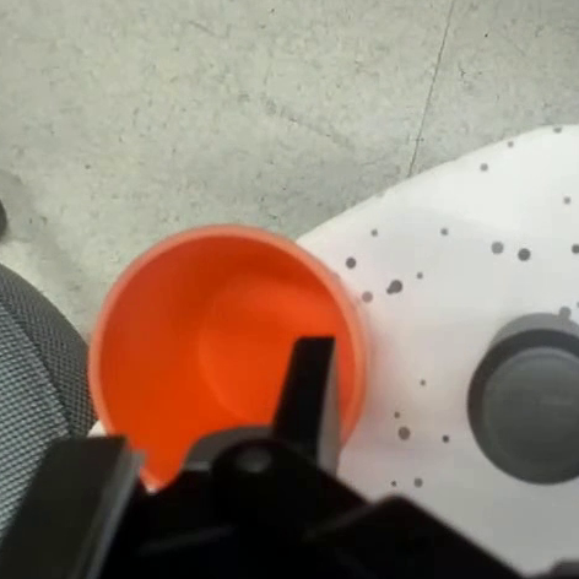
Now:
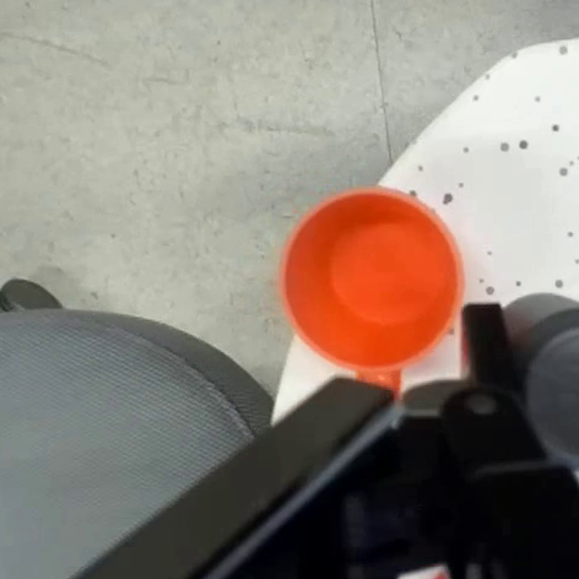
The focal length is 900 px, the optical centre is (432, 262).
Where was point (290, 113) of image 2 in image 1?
[318, 110]
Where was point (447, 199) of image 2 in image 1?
[394, 287]
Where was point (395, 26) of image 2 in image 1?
[462, 62]
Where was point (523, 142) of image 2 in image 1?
[524, 252]
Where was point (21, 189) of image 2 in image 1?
[12, 83]
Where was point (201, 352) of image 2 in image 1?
[64, 343]
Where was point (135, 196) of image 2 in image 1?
[125, 135]
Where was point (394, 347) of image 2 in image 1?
hidden
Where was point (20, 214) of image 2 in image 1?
[1, 108]
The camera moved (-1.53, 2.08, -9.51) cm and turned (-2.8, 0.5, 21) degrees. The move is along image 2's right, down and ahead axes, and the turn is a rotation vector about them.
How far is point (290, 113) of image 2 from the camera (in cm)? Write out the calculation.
Match in image 1: (318, 110)
Lens distortion: small
Without the rotation = (318, 110) rotated by (2.8, -0.5, -21) degrees = (254, 118)
Shift in x = 254 - 290 = -36 px
Pixels from centre = 254 - 432 = -178 px
Depth = (focal length × move right - pixels from centre × move ahead) / shift = (900 × (-1.53) - (-178) × (-9.51)) / (-36) = (-1377 - 1692.78) / (-36) = -3069.78 / (-36) = 85.3 cm
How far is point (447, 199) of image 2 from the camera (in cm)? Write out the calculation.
Match in image 1: (394, 287)
Lens distortion: small
Without the rotation = (394, 287) rotated by (2.8, -0.5, -21) degrees = (390, 257)
Shift in y = 257 - 199 = 58 px
Pixels from centre = 257 - 262 = -5 px
Depth = (focal length × move down - pixels from centre × move ahead) / shift = (900 × 2.08 - (-5) × (-9.51)) / 58 = (1872 - 47.55) / 58 = 1824.45 / 58 = 31.5 cm
